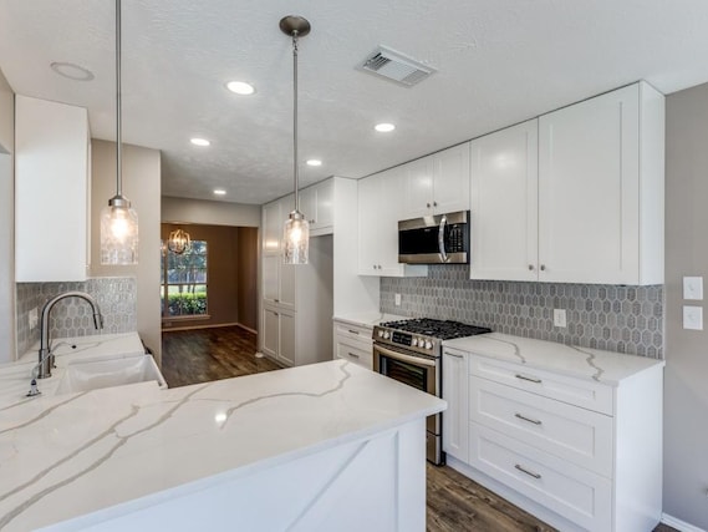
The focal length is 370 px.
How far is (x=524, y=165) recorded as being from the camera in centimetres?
248

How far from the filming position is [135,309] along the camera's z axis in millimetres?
3044

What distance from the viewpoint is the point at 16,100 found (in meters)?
2.11

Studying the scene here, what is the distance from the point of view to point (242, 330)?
8475mm

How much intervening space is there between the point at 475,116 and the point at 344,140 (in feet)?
3.23

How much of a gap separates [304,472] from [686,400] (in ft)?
7.05

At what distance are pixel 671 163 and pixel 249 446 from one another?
8.44 feet

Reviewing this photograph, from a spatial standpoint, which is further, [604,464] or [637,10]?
[604,464]

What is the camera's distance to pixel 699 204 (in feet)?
6.50

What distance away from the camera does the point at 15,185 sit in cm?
209

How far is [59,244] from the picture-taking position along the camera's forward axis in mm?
2190

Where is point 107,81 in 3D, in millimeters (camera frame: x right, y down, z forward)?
(-1298, -971, 1957)

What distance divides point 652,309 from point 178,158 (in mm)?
3749

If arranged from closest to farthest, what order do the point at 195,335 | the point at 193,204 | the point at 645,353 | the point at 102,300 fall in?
1. the point at 645,353
2. the point at 102,300
3. the point at 193,204
4. the point at 195,335

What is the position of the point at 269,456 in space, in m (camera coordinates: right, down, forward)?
(-0.23, 0.52, 1.02)

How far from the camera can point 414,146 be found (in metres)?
3.01

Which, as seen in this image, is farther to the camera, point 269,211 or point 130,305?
point 269,211

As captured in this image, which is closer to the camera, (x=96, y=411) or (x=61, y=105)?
(x=96, y=411)

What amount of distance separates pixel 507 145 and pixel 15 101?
303 cm

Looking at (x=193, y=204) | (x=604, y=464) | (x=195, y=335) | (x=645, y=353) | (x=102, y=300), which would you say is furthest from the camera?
(x=195, y=335)

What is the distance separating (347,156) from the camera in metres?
3.28

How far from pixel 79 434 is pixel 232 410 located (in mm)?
455

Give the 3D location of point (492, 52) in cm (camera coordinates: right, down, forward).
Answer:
(63, -97, 168)
